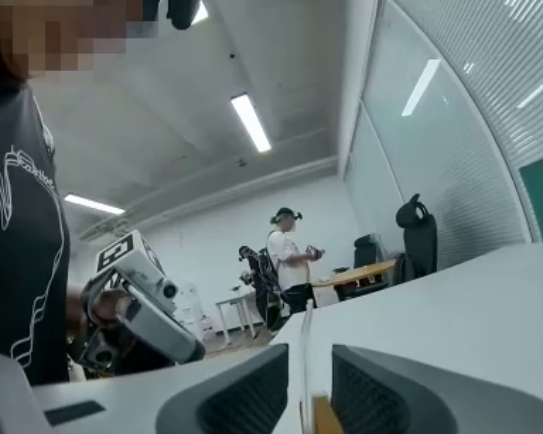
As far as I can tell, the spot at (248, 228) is 4.58 meters from the camera.
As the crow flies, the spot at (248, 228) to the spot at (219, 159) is 1.70 meters.
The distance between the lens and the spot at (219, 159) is 4.85 meters.
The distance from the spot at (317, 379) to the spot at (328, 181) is 4.31 meters.
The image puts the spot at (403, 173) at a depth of 1.57 meters.
